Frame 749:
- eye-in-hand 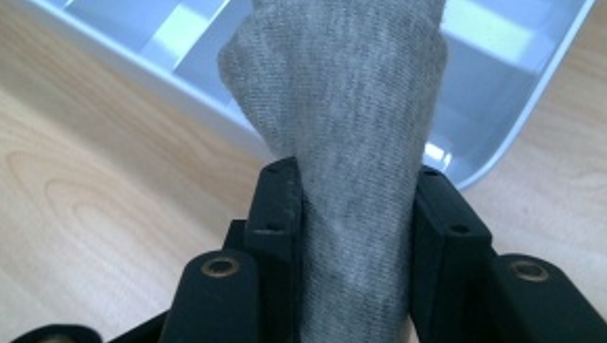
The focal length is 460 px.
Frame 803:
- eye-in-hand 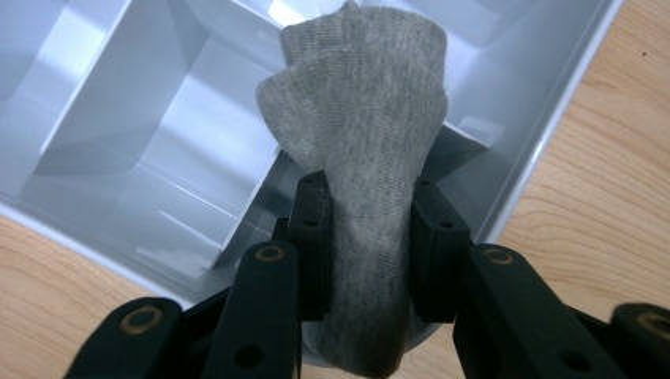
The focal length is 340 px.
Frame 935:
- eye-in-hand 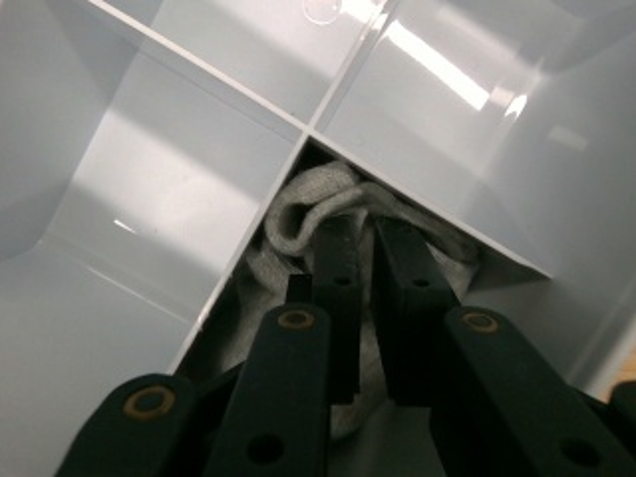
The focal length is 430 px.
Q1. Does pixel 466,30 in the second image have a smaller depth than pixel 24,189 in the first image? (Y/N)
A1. Y

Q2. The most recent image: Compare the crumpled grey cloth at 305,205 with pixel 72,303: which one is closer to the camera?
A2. crumpled grey cloth at 305,205

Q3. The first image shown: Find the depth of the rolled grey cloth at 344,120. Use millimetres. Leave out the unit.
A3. 83

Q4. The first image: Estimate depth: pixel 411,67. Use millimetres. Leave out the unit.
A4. 83

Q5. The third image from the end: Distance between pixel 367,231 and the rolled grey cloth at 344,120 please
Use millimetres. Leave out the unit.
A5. 21

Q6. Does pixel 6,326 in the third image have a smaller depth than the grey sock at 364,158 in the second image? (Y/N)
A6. N

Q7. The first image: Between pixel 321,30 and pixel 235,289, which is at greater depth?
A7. pixel 321,30

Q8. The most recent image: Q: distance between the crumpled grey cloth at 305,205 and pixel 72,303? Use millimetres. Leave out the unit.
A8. 76

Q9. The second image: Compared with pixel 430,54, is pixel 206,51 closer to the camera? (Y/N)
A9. N

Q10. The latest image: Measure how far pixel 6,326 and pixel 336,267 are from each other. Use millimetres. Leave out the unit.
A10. 84

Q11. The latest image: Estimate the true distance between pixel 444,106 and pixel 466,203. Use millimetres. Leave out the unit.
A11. 32

